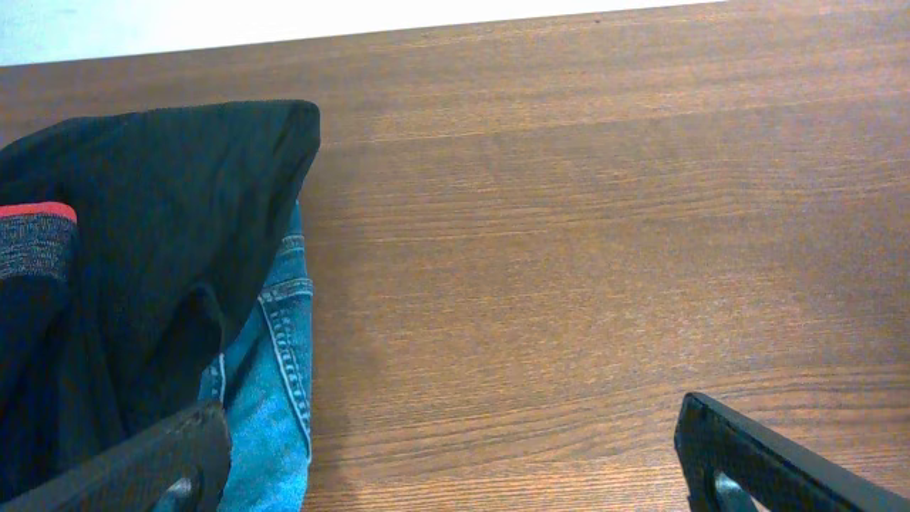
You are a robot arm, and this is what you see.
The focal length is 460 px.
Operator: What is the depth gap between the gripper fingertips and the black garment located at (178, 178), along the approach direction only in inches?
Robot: 8.7 in
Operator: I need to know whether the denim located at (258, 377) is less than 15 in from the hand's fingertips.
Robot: yes
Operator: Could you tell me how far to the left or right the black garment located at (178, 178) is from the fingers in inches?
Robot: left by 7.1 in
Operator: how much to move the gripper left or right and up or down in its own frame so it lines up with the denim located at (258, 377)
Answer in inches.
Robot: left by 5.0 in, then down by 5.1 in
